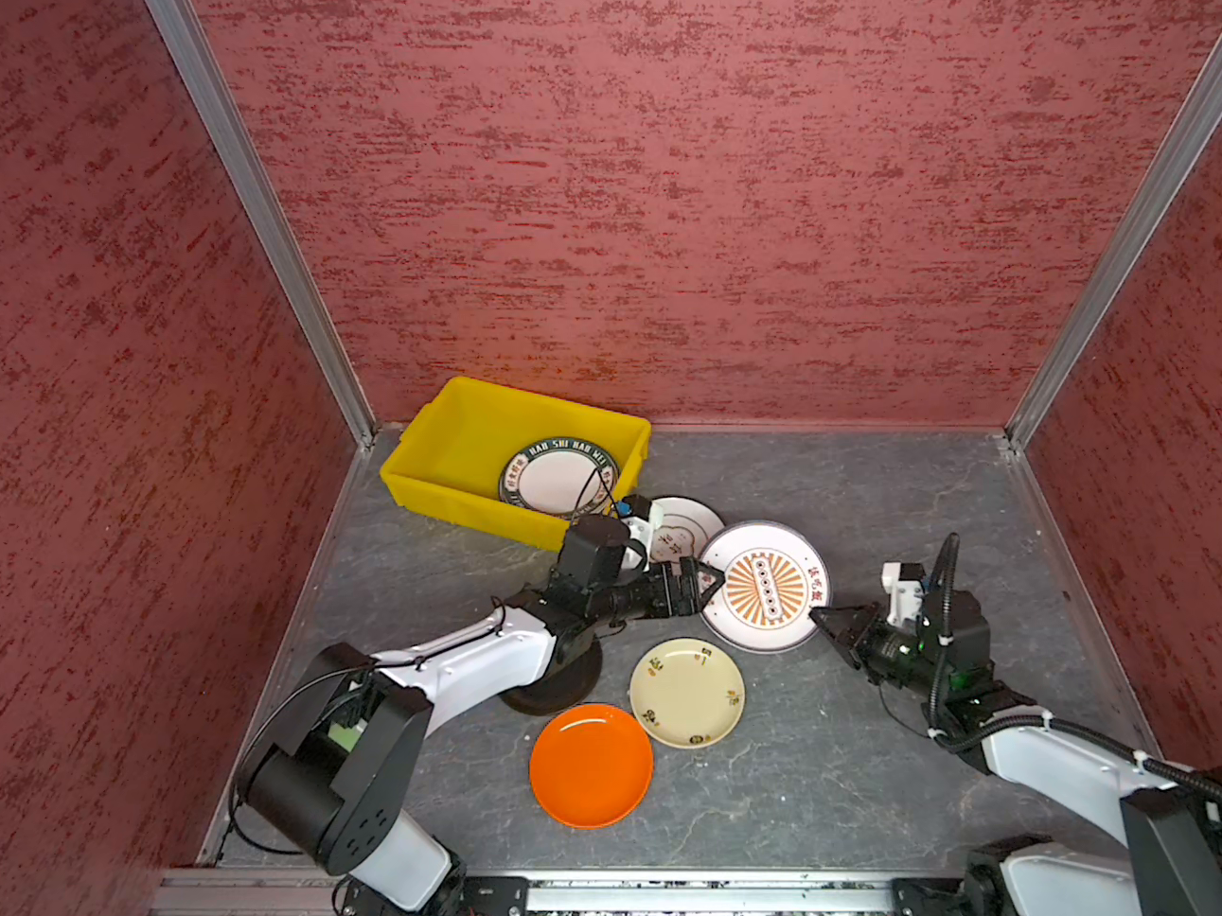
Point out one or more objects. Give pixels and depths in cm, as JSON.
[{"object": "cream yellow plate", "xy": [686, 692], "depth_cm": 91.7}]
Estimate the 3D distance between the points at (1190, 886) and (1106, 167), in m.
0.894
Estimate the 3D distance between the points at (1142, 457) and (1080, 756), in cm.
62.1
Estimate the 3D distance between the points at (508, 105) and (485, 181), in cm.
10.7
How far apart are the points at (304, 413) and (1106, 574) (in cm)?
127.4
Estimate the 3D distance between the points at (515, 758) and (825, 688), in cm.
41.9
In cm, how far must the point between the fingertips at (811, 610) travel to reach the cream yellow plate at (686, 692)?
20.0
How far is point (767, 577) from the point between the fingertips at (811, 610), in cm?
7.1
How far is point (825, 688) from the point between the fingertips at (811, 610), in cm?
12.9
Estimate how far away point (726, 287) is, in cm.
105.3
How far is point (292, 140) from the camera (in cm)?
89.4
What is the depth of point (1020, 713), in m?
0.626
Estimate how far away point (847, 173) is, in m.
0.914
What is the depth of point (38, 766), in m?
0.616
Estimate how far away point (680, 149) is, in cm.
89.3
